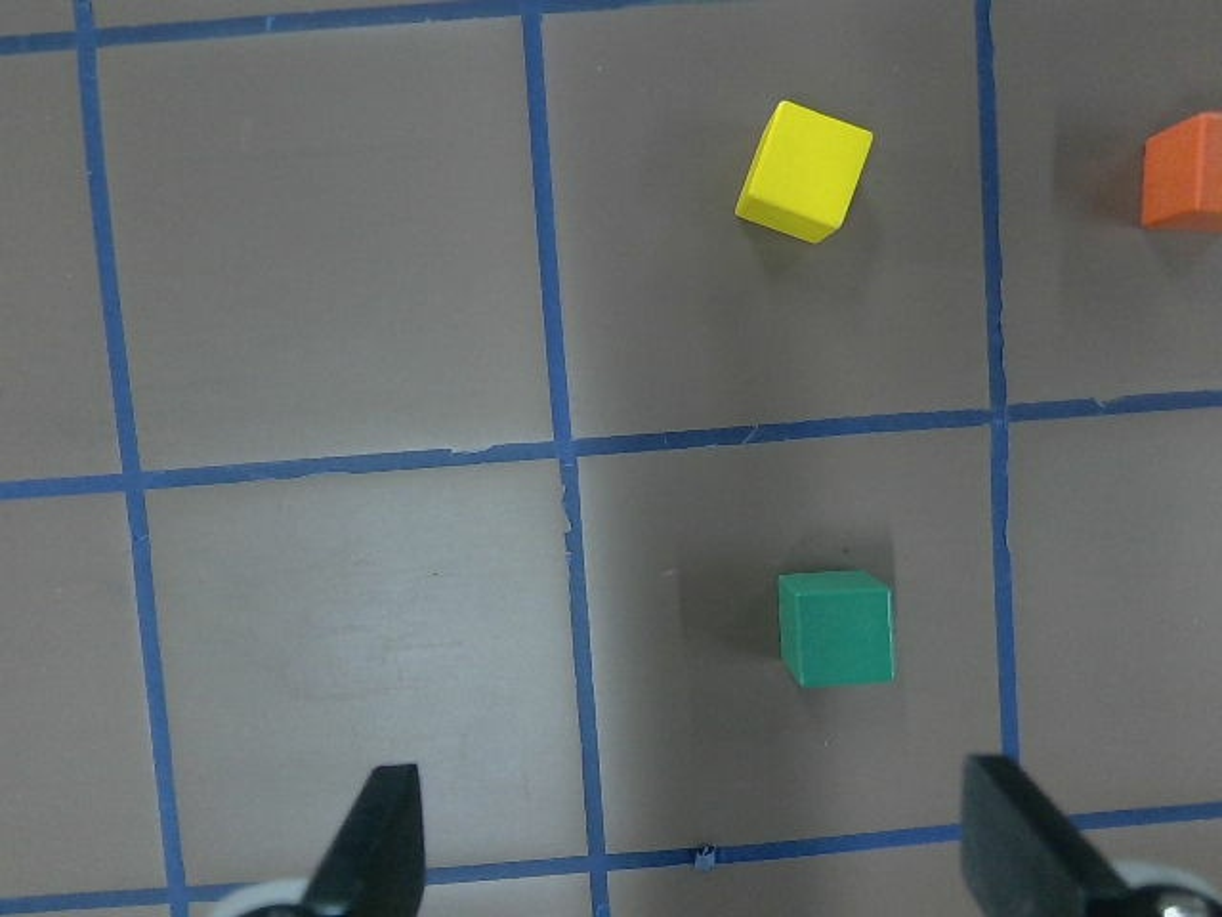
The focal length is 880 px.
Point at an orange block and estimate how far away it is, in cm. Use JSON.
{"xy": [1188, 172], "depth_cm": 44.5}
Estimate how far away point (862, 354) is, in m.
0.49
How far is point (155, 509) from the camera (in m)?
0.49
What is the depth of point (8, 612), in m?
0.49
